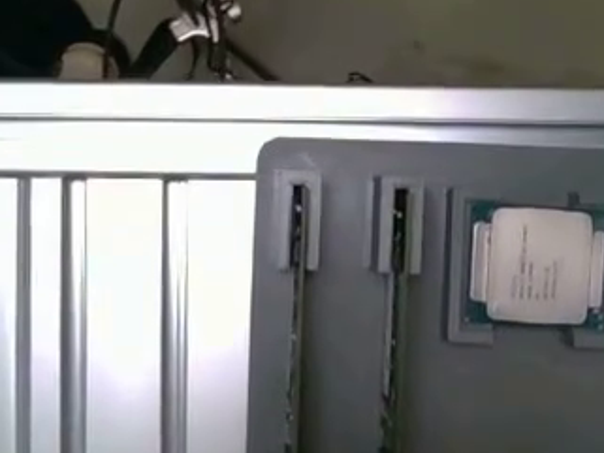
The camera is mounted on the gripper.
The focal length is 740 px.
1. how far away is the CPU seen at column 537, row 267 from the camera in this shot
0.270 m
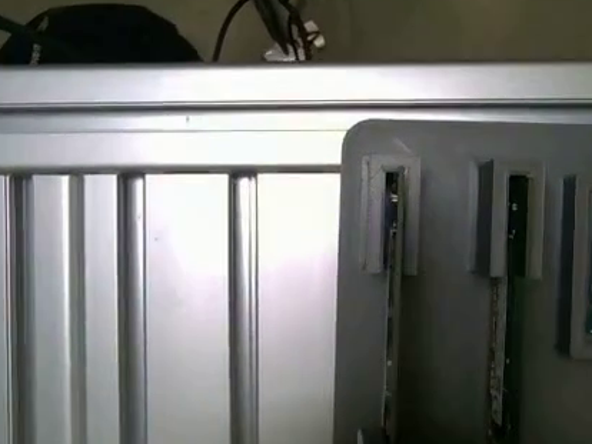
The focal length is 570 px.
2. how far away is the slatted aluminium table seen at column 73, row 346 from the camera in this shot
0.206 m
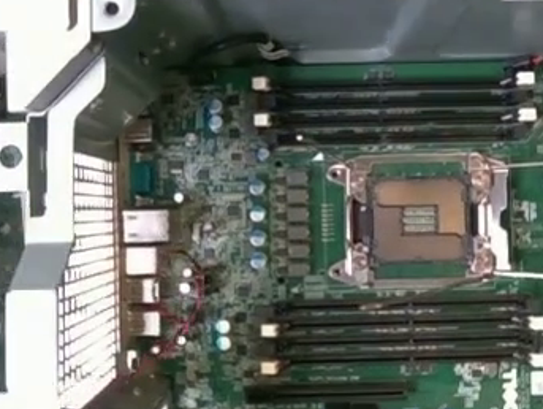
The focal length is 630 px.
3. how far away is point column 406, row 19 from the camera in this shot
0.275 m
